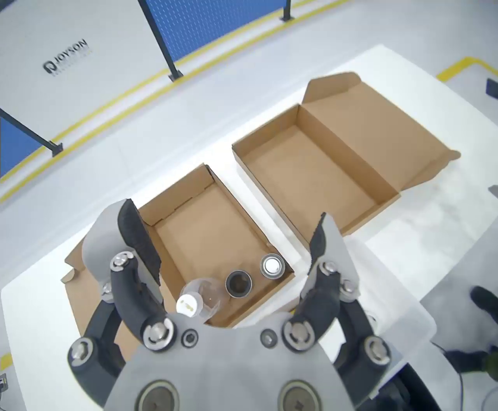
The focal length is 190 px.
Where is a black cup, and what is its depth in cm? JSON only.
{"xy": [239, 282], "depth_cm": 36.1}
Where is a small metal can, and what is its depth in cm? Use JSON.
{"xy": [272, 266], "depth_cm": 31.9}
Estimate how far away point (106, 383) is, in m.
0.06
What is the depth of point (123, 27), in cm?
142.5
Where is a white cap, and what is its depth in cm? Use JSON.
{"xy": [189, 304], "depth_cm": 24.2}
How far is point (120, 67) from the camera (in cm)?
165.6
